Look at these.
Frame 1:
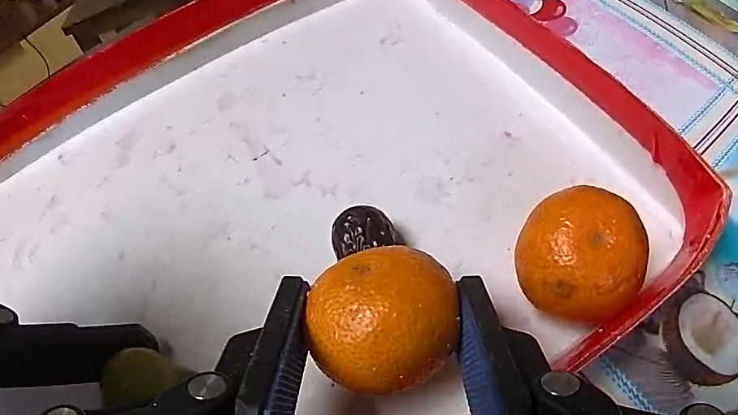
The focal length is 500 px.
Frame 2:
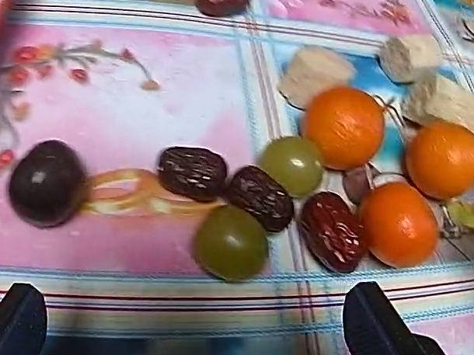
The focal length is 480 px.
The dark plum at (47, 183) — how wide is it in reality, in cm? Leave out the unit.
2.9

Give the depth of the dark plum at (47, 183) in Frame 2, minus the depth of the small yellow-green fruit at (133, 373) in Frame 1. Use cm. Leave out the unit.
3.4

